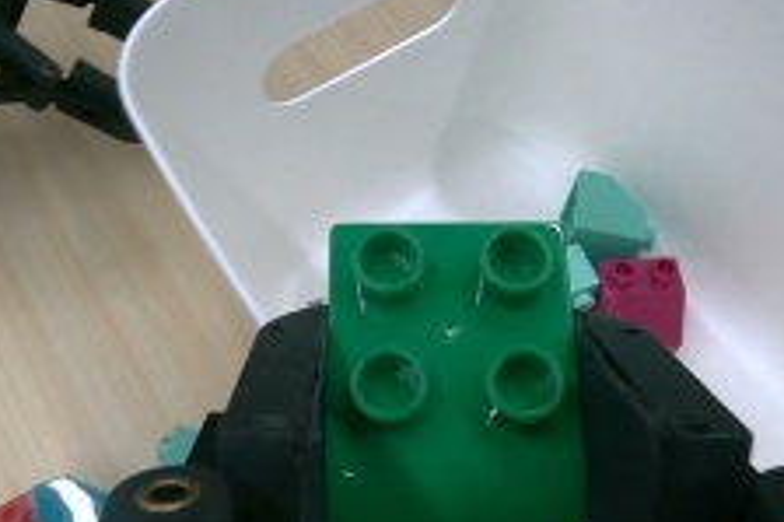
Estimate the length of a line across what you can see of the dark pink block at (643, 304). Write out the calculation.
True size ~ 3.3 cm
Edge pixels: (596, 304), (684, 304)
Size in pixels = 684 - 596 = 88 px
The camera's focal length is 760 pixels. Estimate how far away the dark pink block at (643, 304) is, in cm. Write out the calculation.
Depth = focal length * true size / size in pixels = 760 * 3.3 / 88 = 28.5 cm
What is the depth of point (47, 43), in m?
0.42
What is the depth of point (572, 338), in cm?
9.7
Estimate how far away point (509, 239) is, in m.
0.10
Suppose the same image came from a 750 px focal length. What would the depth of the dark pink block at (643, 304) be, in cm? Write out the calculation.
Depth = focal length * true size / size in pixels = 750 * 3.3 / 88 = 28.1 cm
